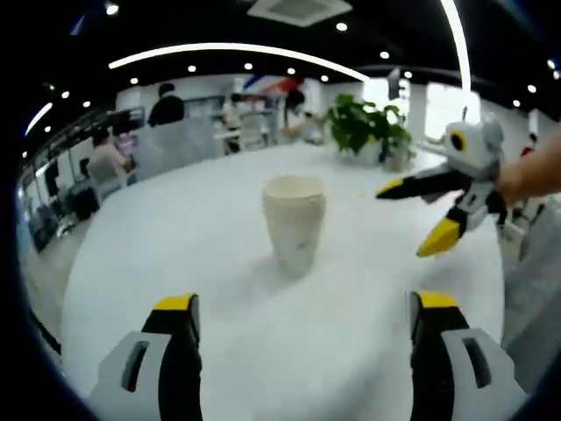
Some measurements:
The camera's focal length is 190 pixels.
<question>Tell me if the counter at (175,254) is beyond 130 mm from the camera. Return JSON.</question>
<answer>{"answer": true}</answer>
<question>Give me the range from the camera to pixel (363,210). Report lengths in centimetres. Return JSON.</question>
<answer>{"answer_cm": 39.1}</answer>
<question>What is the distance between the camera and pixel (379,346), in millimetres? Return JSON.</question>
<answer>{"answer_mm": 141}</answer>
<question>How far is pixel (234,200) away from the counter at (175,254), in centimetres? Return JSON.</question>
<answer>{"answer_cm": 21.4}</answer>
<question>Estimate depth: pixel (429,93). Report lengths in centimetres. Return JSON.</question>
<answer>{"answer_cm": 331.6}</answer>
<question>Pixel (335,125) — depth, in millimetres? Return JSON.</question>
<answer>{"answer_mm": 694}</answer>
